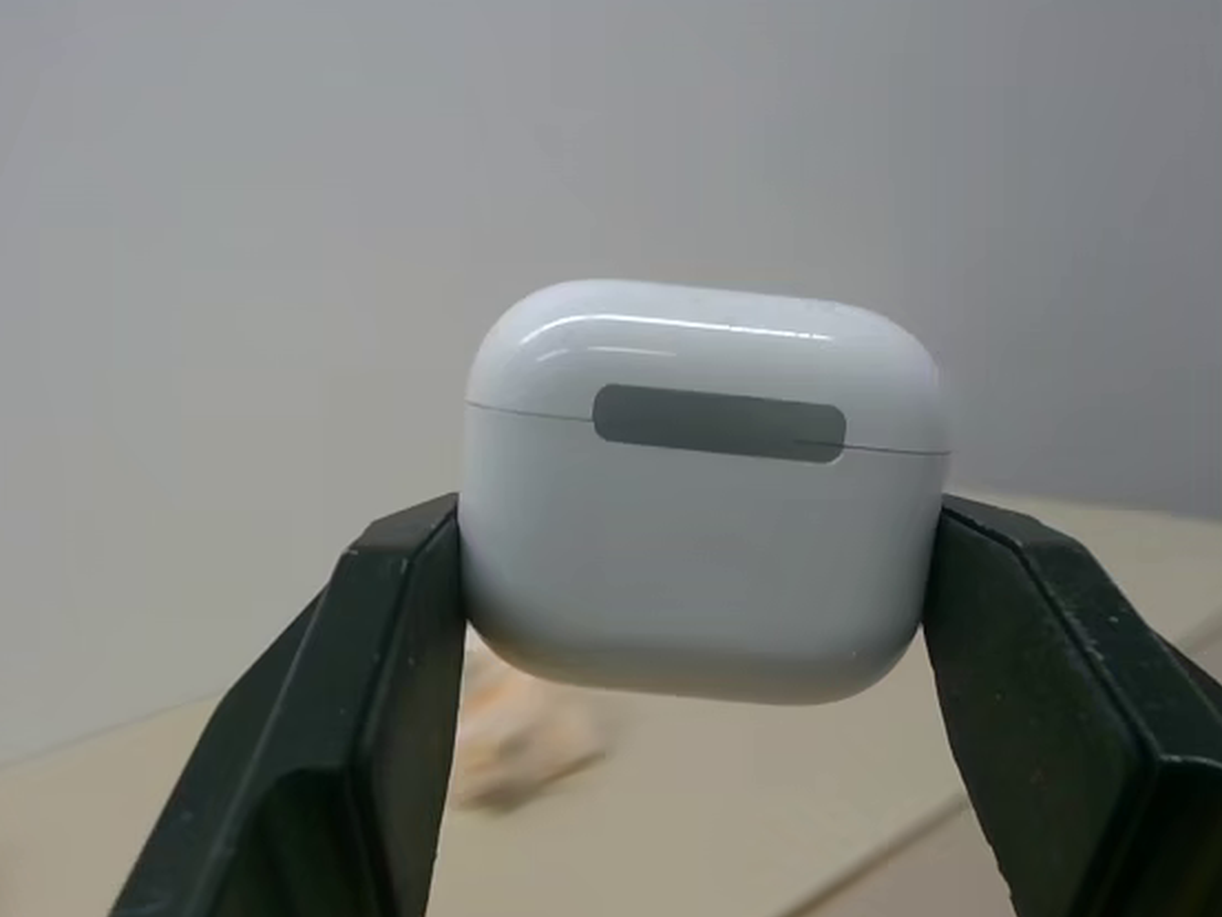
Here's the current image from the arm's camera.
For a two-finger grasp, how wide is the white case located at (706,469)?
47 mm.
